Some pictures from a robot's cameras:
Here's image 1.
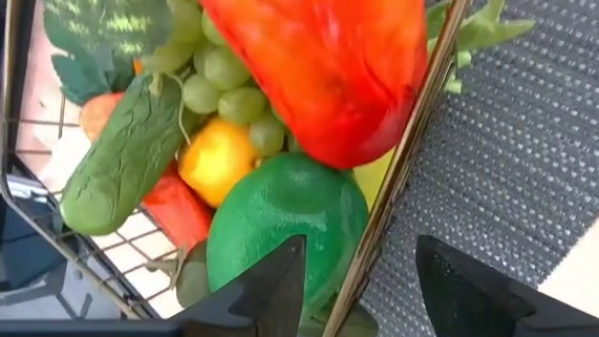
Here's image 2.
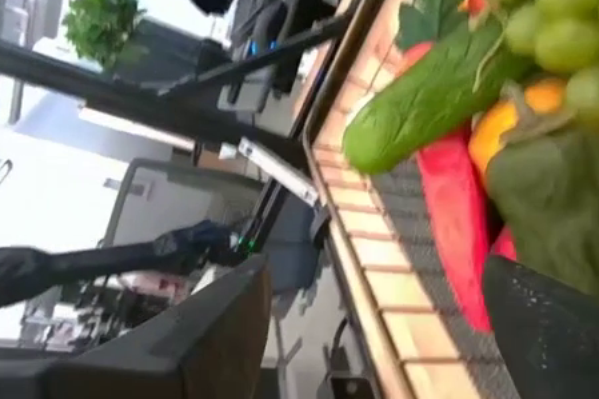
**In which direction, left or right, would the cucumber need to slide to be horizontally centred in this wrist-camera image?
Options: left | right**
left

